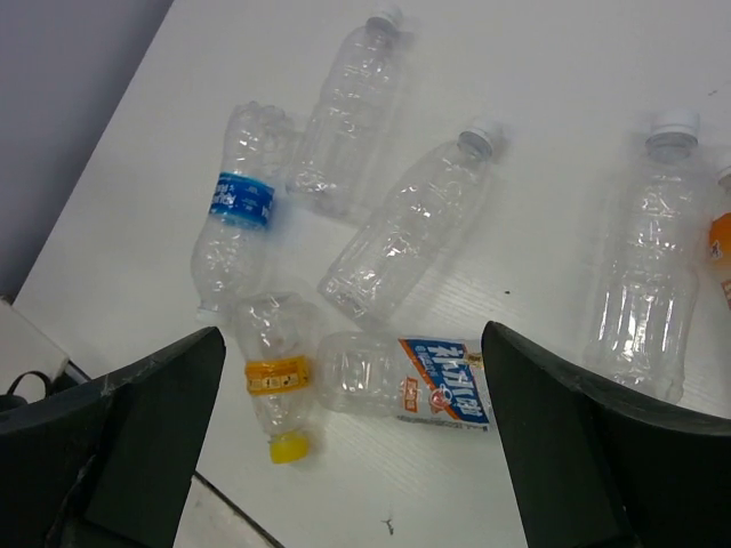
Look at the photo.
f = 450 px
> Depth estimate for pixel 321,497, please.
Roughly 39.2 cm.
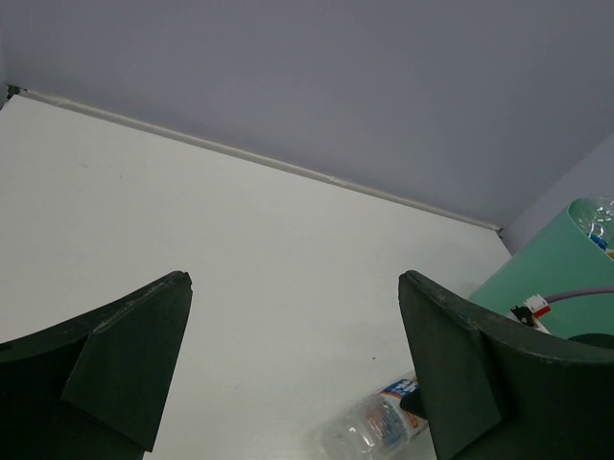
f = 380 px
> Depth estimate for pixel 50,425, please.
Roughly 6.8 cm.
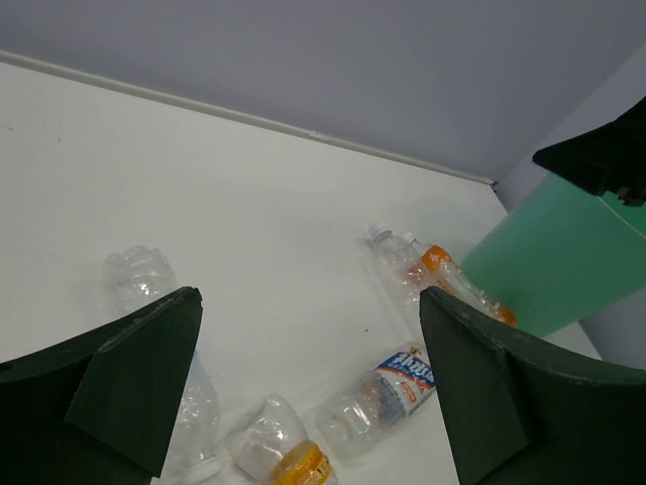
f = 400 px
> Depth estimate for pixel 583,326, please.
Roughly 82.1 cm.
